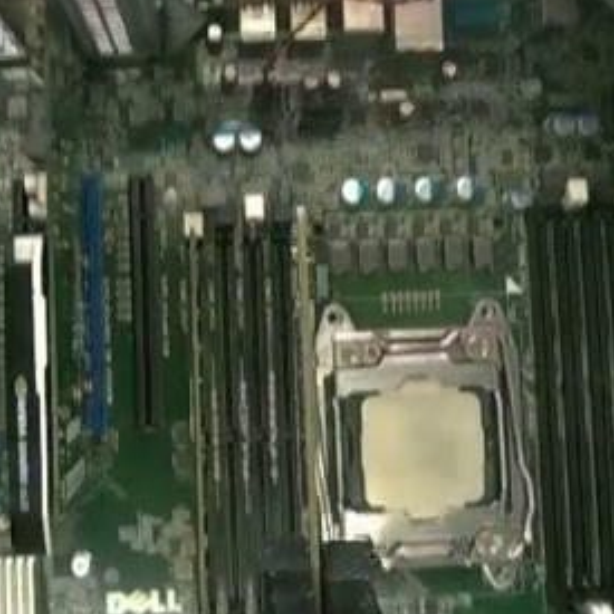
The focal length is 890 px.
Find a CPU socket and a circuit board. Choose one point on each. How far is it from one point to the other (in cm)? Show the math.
CPU socket: at (427, 474), depth ≈ 30.9 cm
Circuit board: at (155, 217), depth ≈ 31.6 cm
Offset in the image plane ≈ 13.1 cm
Depth offset = 31.6 − 30.9 = 0.7 cm
Straight-line distance = √(offset in the image plane² + depth offset²) = √(13.1² + 0.7²) = 13.1 cm
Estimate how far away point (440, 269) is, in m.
0.32
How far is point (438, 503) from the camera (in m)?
0.31
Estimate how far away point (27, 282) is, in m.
0.25
